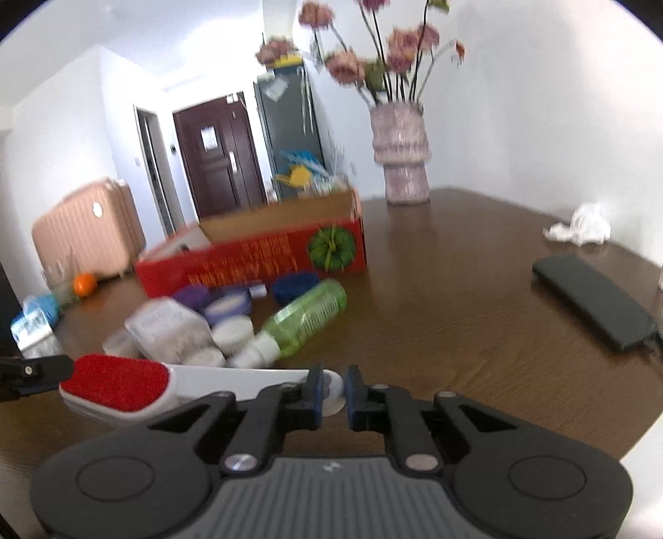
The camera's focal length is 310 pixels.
Point x=499, y=388 sits 18.1 centimeters from the camera.
The z-distance from the camera to point x=430, y=202 is 65.2 centimeters.
The 3D distance between the red box at x=252, y=257 and the table at x=456, y=299 comes to 24.2 centimeters.
Measured from the camera, the table at x=456, y=299 is 28.7 centimeters away.
Weighing point x=349, y=354 against the red box at x=252, y=257 for camera distance, the nearer is point x=349, y=354.
